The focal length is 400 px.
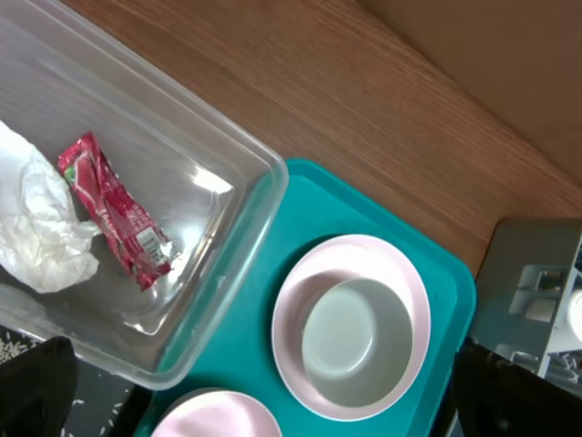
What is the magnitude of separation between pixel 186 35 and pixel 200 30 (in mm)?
16

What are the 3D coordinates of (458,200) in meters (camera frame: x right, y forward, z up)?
(0.208, 0.501, 0.022)

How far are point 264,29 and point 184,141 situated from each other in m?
0.153

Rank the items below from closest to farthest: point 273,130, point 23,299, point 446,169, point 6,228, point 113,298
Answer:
point 6,228, point 23,299, point 113,298, point 273,130, point 446,169

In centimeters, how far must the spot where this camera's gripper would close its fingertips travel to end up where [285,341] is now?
30.3

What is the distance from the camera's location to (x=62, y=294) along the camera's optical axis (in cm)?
31.5

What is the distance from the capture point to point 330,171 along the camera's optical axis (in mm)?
430

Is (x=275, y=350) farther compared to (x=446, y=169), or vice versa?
(x=446, y=169)

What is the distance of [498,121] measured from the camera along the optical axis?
1.757 feet

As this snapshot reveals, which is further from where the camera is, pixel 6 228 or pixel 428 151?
pixel 428 151

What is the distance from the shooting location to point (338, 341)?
16.36 inches

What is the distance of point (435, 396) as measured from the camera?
0.454m

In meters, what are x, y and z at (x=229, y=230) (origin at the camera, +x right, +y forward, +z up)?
(-0.059, 0.373, -0.011)

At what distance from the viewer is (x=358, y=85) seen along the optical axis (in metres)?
0.453

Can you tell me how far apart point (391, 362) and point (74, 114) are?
0.387 metres

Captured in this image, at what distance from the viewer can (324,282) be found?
1.353ft

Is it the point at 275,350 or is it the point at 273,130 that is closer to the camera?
the point at 275,350

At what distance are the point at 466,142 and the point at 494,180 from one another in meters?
0.065

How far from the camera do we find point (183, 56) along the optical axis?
1.231 feet

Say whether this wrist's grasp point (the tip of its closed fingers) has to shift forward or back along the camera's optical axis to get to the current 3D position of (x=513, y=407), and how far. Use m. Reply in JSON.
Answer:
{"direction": "back", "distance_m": 0.019}

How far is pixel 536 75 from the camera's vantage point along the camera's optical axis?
1.479 feet

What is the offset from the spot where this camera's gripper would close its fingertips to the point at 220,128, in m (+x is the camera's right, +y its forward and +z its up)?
(-0.044, 0.184, 0.098)

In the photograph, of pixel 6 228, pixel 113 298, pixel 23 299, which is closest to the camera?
pixel 6 228

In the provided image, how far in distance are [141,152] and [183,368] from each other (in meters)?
0.196

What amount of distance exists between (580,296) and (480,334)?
0.105 meters

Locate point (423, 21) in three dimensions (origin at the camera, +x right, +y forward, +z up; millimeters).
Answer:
(148, 449, 221)

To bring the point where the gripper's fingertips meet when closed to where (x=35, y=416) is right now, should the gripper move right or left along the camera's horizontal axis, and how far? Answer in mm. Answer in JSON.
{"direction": "left", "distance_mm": 46}
